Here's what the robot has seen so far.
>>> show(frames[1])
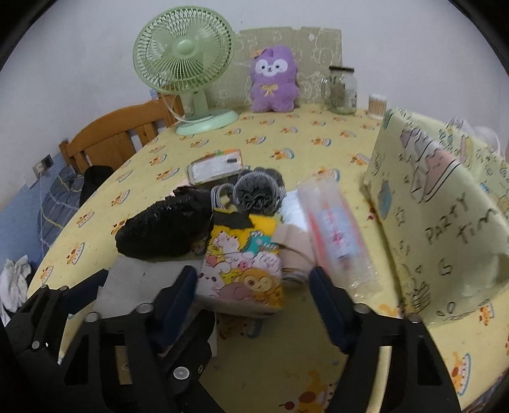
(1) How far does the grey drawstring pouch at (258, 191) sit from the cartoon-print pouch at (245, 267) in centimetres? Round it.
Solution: 7
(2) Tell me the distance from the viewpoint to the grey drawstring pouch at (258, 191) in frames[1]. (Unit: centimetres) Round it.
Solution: 16
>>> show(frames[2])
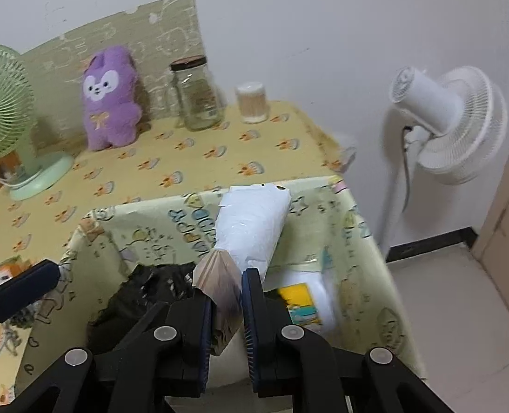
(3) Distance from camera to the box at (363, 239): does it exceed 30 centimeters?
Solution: No
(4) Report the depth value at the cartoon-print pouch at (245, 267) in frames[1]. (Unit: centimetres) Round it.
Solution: 11
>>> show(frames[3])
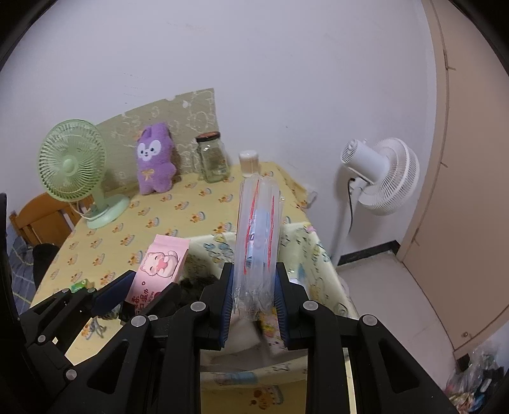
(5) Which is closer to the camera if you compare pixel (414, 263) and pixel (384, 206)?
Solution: pixel (384, 206)
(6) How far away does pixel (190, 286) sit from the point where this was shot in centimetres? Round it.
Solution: 22
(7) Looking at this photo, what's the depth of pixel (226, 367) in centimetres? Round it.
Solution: 17
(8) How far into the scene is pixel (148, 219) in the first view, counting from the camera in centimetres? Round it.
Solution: 14
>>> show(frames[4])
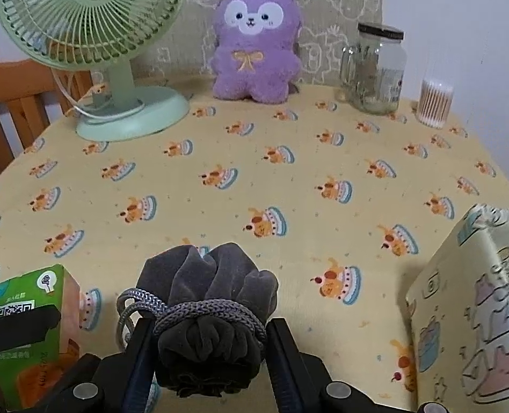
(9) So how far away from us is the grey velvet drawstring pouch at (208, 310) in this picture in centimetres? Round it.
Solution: 10
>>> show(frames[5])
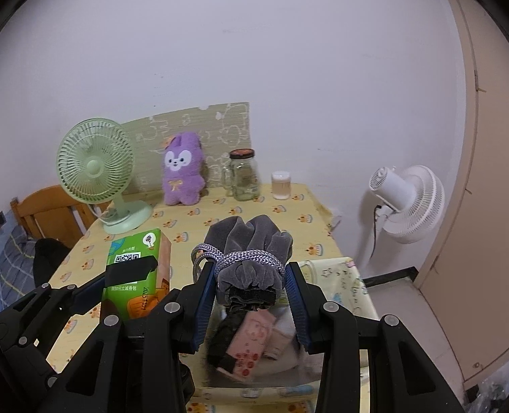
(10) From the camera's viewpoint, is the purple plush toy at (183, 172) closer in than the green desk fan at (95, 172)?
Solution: No
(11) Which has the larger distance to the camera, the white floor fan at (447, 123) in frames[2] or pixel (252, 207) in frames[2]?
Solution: white floor fan at (447, 123) in frames[2]
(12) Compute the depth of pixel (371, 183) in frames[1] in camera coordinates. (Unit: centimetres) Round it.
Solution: 17
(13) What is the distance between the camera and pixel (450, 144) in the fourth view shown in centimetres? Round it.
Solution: 43
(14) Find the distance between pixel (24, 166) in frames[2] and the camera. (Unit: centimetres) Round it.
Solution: 46
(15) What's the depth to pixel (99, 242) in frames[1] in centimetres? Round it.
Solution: 19
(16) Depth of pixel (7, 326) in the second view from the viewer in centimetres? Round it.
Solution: 21
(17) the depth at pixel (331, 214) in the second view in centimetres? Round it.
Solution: 20
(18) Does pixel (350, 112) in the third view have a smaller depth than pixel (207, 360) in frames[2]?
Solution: No
